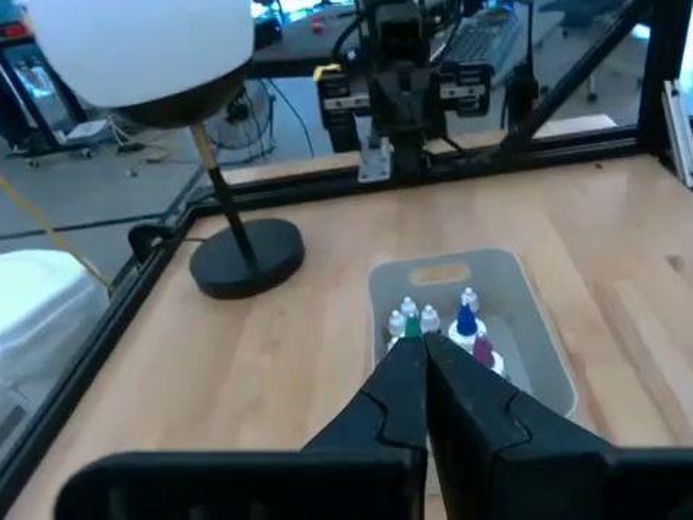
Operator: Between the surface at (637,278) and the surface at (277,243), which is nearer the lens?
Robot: The surface at (637,278)
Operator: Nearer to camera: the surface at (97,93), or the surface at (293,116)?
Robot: The surface at (97,93)
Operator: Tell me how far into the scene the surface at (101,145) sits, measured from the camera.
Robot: 420.3 cm
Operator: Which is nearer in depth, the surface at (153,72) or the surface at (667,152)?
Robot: The surface at (153,72)
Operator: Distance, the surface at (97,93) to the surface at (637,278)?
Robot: 57.3 cm
